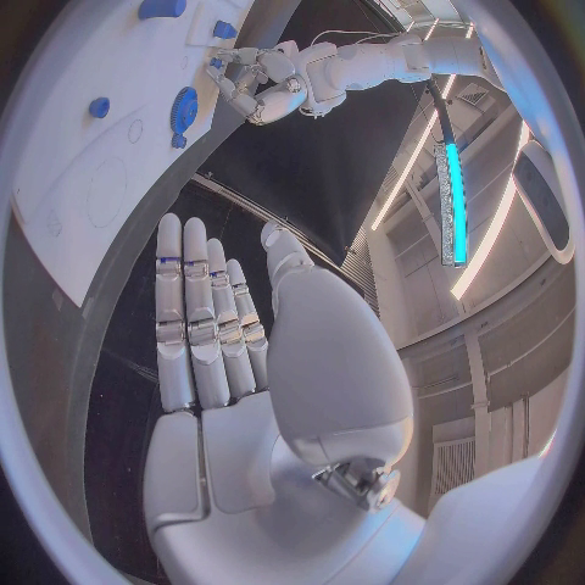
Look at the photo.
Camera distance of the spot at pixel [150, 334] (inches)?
About 21.3 inches.
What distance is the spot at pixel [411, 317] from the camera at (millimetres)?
Around 2193 millimetres.
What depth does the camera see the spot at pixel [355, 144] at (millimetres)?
About 761 millimetres from the camera.
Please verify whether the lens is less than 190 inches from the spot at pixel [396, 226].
yes
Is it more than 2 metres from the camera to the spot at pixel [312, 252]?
no
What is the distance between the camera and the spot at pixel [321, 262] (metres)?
Around 1.166 metres.
